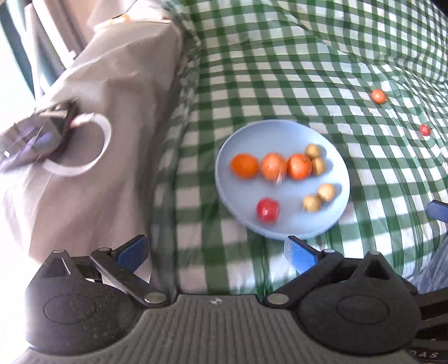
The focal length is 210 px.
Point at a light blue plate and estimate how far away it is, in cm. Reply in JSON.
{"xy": [282, 224], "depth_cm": 25.4}
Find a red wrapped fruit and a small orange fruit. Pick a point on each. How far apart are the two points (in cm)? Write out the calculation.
Red wrapped fruit: pixel (268, 210), depth ≈ 24.7 cm
Small orange fruit: pixel (378, 95), depth ≈ 35.7 cm
Gap across the image ≈ 41.3 cm
Depth gap = 35.7 − 24.7 = 11.0 cm
Straight-line distance = √(gap across the image² + depth gap²) = √(41.3² + 11.0²) = 42.7 cm
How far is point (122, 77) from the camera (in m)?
0.240
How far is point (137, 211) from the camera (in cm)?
20.3
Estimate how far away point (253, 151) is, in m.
0.314
